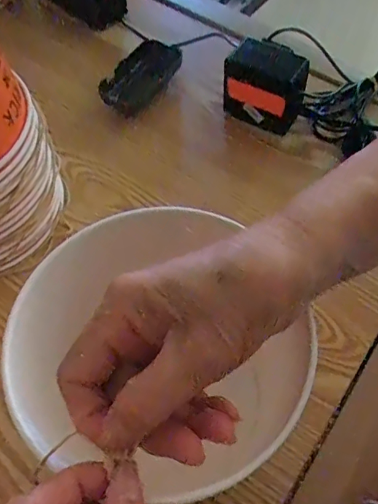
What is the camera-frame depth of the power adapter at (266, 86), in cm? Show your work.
Edges: (223, 68), (303, 97)
Real span across the line of sight ≈ 9.0 cm
Span in pixels = √((303 − 223)² + (97 − 68)²) = 85 px
Focal length ≈ 480 px
Distance = focal length × real span / span in pixels = 480 × 9.0 / 85 = 50.8 cm
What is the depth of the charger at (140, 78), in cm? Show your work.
Edges: (174, 46), (113, 108)
Real span across the line of sight ≈ 9.9 cm
Span in pixels = √((174 − 113)² + (108 − 46)²) = 87 px
Distance = focal length × real span / span in pixels = 480 × 9.9 / 87 = 54.6 cm
